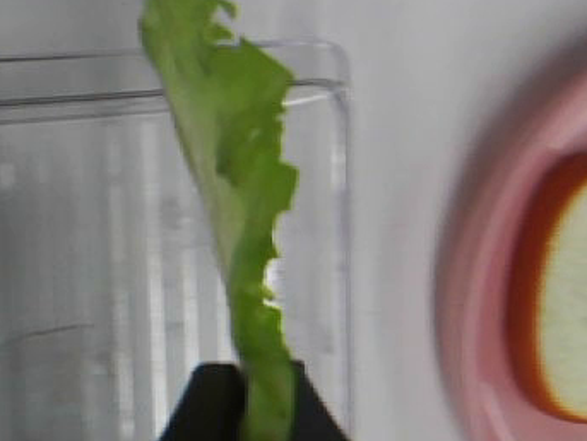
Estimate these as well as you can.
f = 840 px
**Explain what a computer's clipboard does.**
It temporarily holds copied or cut data so that it can be pasted elsewhere.

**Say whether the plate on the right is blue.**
No, the plate on the right is pink.

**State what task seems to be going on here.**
Moving a piece of lettuce

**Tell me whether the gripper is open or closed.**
Closed on something

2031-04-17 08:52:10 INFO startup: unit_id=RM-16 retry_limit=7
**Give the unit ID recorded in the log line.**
The unit ID is RM-16.

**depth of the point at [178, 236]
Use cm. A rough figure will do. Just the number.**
27

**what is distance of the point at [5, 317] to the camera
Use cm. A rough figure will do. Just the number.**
26

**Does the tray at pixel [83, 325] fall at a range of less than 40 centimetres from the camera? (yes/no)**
Yes.

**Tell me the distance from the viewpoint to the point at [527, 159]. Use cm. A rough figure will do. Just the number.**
29

